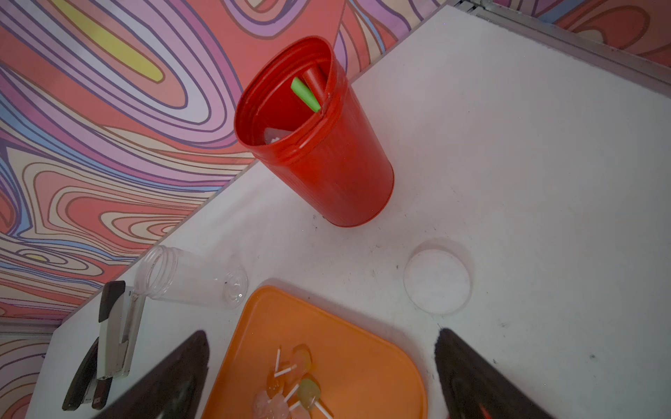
Suppose the white lid at (x=437, y=281) stays put and the green pen at (x=304, y=95) gets nudged toward it. Seen from the camera, does the green pen at (x=304, y=95) slide right or left? -> right
Which way could the white lid at (x=437, y=281) slide in the image and risk hitting the green pen at (x=304, y=95), left or right? -> left
Turn the image a quarter turn anticlockwise: which of the white lid at (x=437, y=281) or the green pen at (x=304, y=95) is then nearer the left-hand edge? -> the green pen
